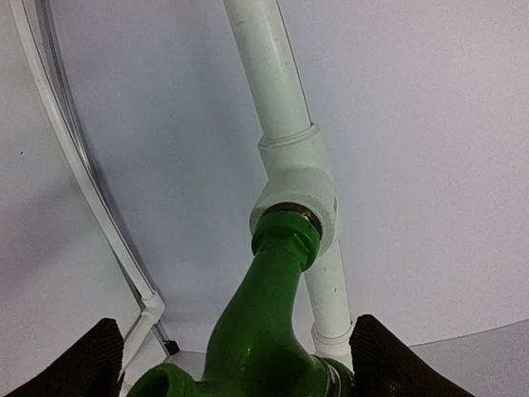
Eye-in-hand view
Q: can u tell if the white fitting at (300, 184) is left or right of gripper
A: Right.
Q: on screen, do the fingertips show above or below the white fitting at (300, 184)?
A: Below.
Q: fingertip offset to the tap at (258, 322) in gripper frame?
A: 0.4 cm to the right, then 0.8 cm up, then 0.2 cm back.
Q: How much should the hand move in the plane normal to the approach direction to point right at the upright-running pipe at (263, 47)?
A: 1.0 cm to the right, then 7.5 cm up.
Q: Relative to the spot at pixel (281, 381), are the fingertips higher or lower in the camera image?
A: Higher.
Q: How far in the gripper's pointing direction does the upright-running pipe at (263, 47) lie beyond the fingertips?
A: 8.9 cm.
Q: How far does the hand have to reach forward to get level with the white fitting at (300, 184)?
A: 6.6 cm.
